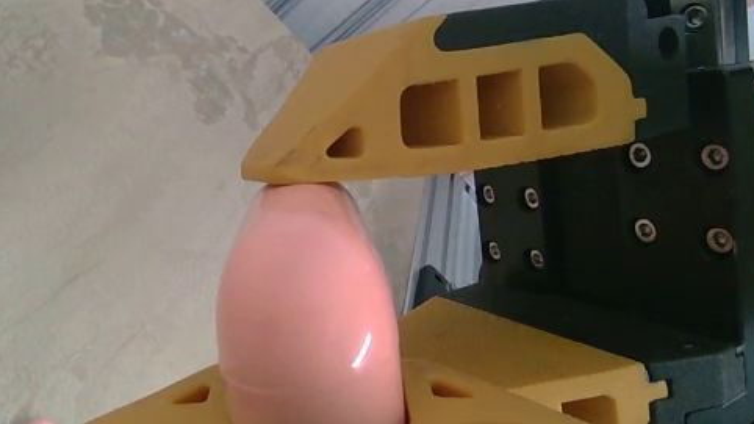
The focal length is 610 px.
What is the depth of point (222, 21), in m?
0.56
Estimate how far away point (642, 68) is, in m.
0.10
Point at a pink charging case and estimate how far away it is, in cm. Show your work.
Position in the image: (299, 268)
Opposite edges: (224, 376), (399, 361)
Apparent size = √((399 − 224)² + (376 − 361)²) = 176 px
Physical size ≈ 1.9 cm
Distance = focal length × physical size / apparent size = 610 × 1.9 / 176 = 6.6 cm
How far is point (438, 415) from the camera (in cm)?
7.0
